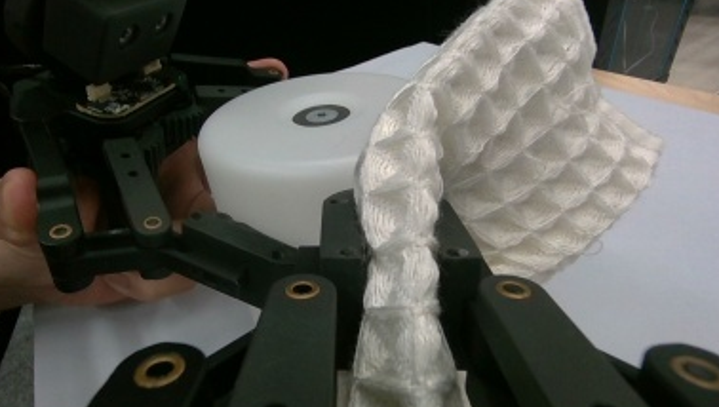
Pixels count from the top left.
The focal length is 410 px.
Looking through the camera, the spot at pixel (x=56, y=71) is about 170 millimeters away.
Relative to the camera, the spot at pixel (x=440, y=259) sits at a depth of 80 millimeters.
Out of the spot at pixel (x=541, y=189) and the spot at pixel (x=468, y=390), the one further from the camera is the spot at pixel (x=541, y=189).
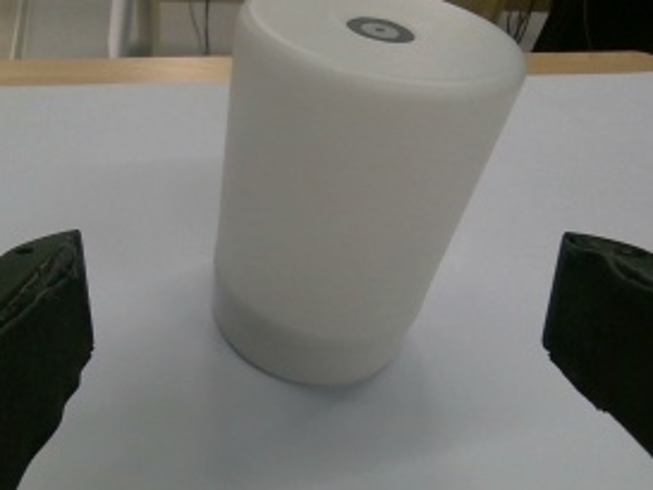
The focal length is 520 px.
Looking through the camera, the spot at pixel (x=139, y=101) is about 329 millimeters away.
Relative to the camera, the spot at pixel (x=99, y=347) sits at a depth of 191 millimeters.
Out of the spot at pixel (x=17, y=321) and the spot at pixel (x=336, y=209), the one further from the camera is the spot at pixel (x=336, y=209).
